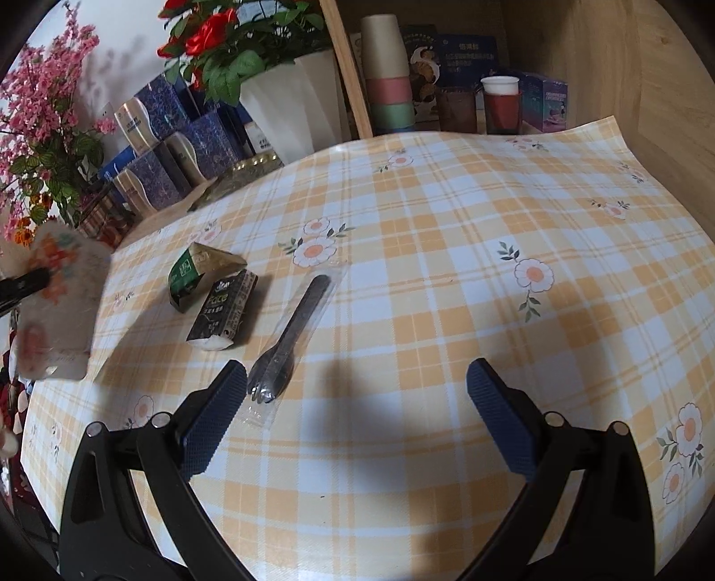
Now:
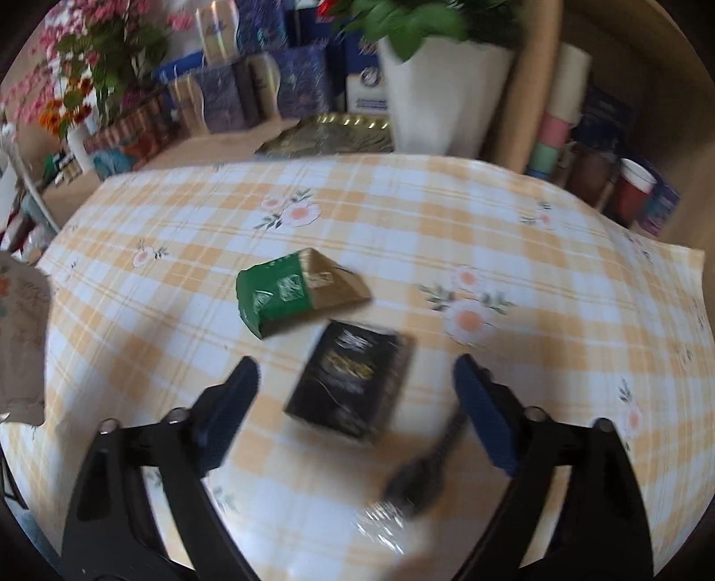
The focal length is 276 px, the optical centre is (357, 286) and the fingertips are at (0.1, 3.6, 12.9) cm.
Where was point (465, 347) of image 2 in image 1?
[308, 268]
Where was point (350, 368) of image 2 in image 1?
[218, 299]
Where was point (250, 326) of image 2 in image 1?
[173, 303]
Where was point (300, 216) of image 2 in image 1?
[209, 237]
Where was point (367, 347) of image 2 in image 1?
[228, 284]
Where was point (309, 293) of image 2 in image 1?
[195, 266]
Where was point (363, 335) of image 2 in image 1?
[228, 280]
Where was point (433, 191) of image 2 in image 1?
[301, 183]
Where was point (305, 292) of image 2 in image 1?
[193, 267]
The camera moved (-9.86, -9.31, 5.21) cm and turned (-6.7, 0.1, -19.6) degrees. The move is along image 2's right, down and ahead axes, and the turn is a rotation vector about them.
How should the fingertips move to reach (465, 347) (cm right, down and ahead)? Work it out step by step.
Match in image 1: (308, 268)
Lens distortion: small
Corrected for the turn = (308, 268) rotated by (6.7, -0.1, 19.6) degrees = (321, 220)
Shift in x = 321 - 465 = -144 px
Pixels from centre = 321 - 357 = -36 px
Depth = (focal length × move right - pixels from centre × move ahead) / shift = (276 × (-9.86) - (-36) × 5.21) / (-144) = (-2721.36 - (-187.56)) / (-144) = -2533.8 / (-144) = 17.6 cm
Right of the camera ≈ 7.4 cm
Down from the camera ≈ 4.2 cm
Offset = (right, down, depth) - fingertips = (7.4, 4.2, 17.6) - (0.1, 3.6, 12.9) = (7.3, 0.6, 4.7) cm
Between the fingers? no
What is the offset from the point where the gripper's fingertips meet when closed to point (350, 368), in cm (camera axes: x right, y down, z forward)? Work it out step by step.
Match in image 1: (218, 299)
Lens distortion: small
Corrected for the turn = (218, 299) rotated by (6.7, -0.1, 19.6) degrees = (225, 219)
Shift in y = 219 - 368 = -149 px
Pixels from centre = 219 - 286 = -67 px
Depth = (focal length × move down - pixels from centre × move ahead) / shift = (276 × (-9.31) - (-67) × 5.21) / (-149) = (-2569.56 - (-349.07)) / (-149) = -2220.49 / (-149) = 14.9 cm
Right of the camera ≈ -0.4 cm
Down from the camera ≈ 4.6 cm
Offset = (right, down, depth) - fingertips = (-0.4, 4.6, 14.9) - (0.1, 3.6, 12.9) = (-0.5, 1.0, 2.0) cm
Between the fingers? no
